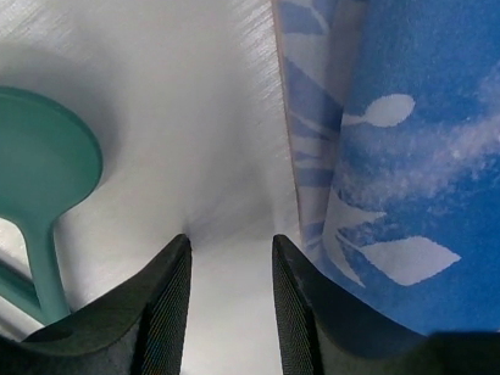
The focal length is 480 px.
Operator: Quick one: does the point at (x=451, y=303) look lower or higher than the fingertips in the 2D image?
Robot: lower
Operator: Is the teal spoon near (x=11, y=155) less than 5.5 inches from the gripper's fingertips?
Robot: yes
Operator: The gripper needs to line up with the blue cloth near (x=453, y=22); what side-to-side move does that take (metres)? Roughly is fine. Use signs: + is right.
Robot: 0.04
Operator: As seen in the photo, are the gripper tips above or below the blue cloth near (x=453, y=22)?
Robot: below
